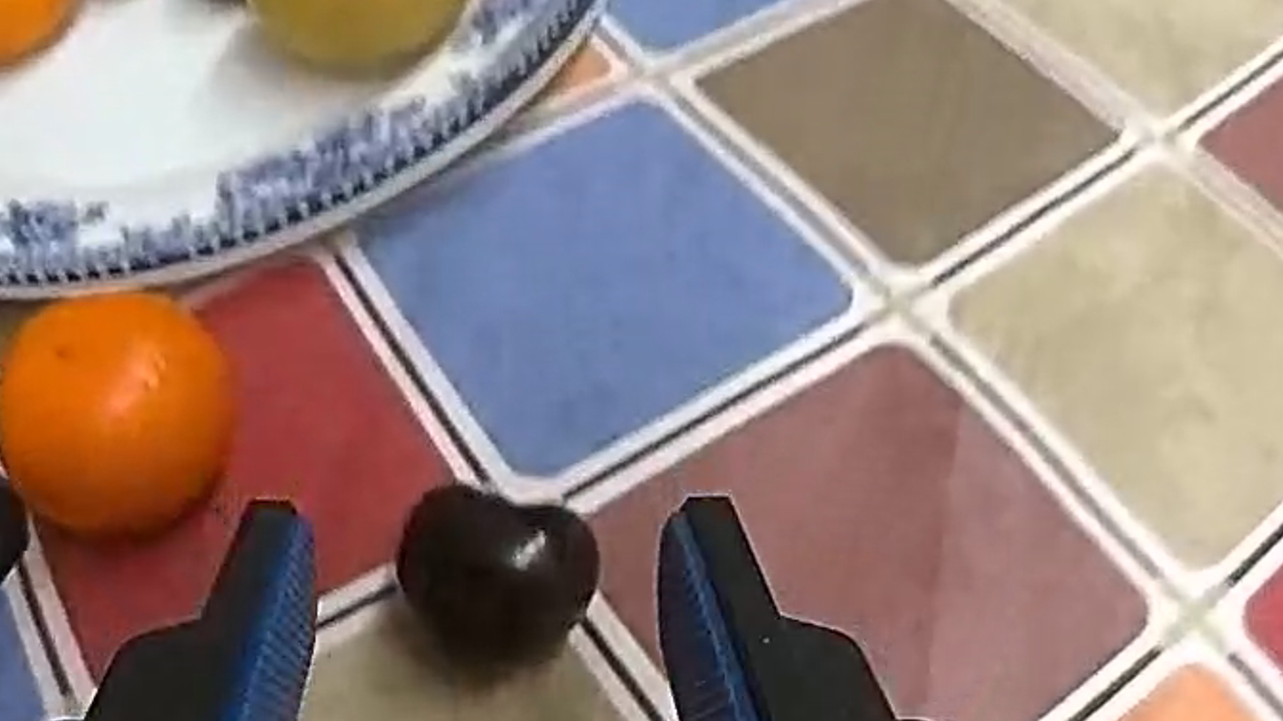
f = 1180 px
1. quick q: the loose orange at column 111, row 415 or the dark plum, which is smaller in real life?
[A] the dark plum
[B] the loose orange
[A] the dark plum
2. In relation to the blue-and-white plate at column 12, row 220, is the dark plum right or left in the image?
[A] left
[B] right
[B] right
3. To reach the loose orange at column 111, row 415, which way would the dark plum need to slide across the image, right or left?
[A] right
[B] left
[B] left
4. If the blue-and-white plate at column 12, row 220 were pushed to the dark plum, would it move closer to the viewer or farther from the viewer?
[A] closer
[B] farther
[A] closer
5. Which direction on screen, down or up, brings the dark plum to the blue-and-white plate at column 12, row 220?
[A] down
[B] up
[B] up
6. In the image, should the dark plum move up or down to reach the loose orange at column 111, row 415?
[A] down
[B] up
[B] up
